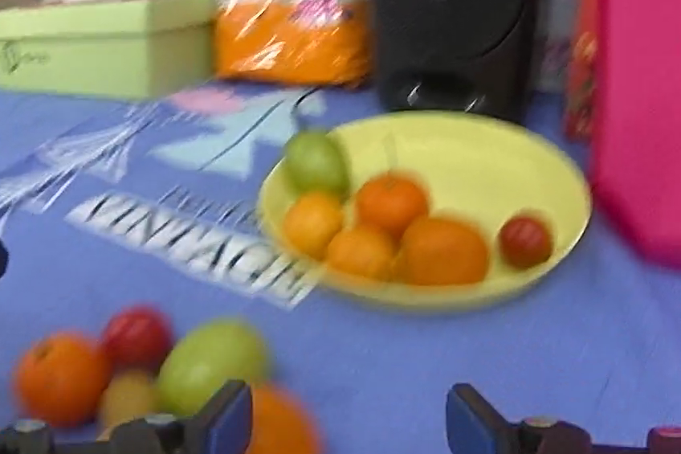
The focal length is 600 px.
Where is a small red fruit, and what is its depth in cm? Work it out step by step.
Location: (526, 239)
Edge pixels: (512, 216), (537, 265)
Span in the image = √((537 − 512)² + (265 − 216)²) = 55 px
Physical span ≈ 2.7 cm
Depth = focal length × physical span / span in the image = 600 × 2.7 / 55 = 29.5 cm
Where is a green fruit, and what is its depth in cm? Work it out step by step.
Location: (316, 161)
Edge pixels: (283, 155), (349, 169)
Span in the image = √((349 − 283)² + (169 − 155)²) = 67 px
Physical span ≈ 4.1 cm
Depth = focal length × physical span / span in the image = 600 × 4.1 / 67 = 36.7 cm
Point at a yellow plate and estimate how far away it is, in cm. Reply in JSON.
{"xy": [556, 191], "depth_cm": 32.8}
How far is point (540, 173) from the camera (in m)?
0.346
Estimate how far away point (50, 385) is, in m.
0.200
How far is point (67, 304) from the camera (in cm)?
27.8
